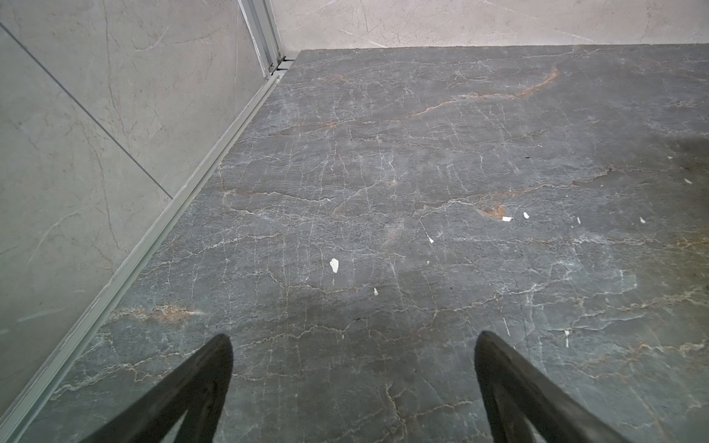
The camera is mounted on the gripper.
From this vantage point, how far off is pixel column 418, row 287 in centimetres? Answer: ~16.0 centimeters
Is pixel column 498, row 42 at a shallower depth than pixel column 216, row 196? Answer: no
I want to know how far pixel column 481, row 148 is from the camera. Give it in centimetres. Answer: ~22.6 centimeters
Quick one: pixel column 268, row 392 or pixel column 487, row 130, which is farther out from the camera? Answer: pixel column 487, row 130
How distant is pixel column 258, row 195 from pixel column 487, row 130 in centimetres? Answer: ~22.4 centimeters
